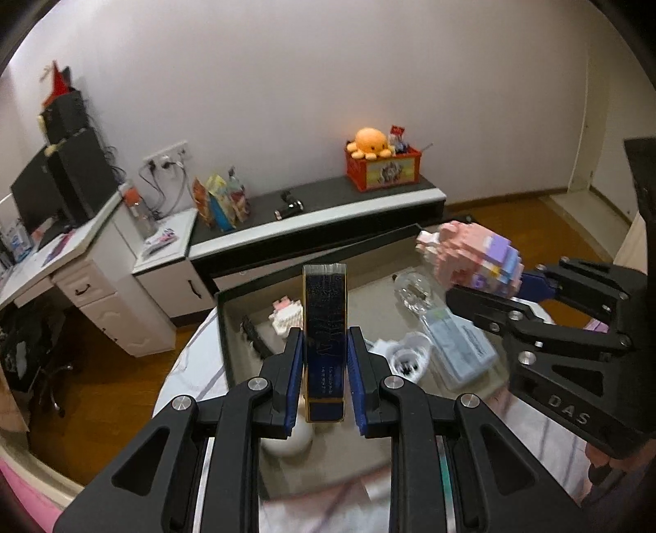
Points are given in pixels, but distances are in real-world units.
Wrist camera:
The distance from the point at x=370, y=405 to the point at x=277, y=455 is 166 mm.
The estimated distance from the point at x=344, y=344 to the point at x=108, y=297 is 1079 mm.
Taking depth into account, the point at x=167, y=356 and the point at x=137, y=257 are 515 mm apart.
